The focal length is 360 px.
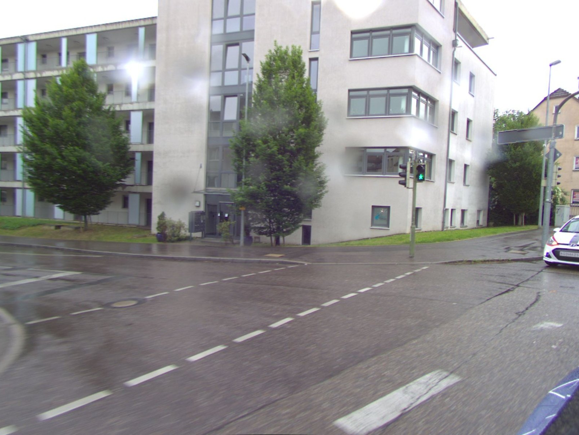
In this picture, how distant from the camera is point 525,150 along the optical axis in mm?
24142

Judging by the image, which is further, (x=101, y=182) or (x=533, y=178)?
(x=533, y=178)

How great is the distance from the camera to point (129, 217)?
26.1 meters

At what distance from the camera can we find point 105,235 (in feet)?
70.5

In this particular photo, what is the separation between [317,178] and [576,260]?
9.36m

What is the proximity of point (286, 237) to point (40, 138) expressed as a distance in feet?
49.3

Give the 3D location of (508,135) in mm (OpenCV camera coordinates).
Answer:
(9083, -3282, 15388)

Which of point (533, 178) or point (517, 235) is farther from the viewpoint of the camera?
point (533, 178)

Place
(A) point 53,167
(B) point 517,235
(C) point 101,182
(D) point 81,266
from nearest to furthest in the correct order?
(D) point 81,266, (B) point 517,235, (A) point 53,167, (C) point 101,182

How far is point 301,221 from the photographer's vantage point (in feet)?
64.8

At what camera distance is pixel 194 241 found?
62.5 ft

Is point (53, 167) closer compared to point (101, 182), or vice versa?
point (53, 167)

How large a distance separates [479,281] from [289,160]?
889 cm

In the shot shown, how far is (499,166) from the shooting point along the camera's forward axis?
84.6ft

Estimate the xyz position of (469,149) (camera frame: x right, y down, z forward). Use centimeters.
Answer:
(1182, -430, 2427)

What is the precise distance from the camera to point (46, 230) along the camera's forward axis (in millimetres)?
23446

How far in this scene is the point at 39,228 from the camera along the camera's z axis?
936 inches

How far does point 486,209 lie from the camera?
28011 millimetres

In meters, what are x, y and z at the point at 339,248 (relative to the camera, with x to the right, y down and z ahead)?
(1.92, 1.17, 14.13)

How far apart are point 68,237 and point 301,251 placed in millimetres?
16387

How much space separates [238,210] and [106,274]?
7.22 meters

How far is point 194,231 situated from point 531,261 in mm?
15323

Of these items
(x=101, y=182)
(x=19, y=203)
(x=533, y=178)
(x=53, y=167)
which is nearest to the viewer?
(x=53, y=167)
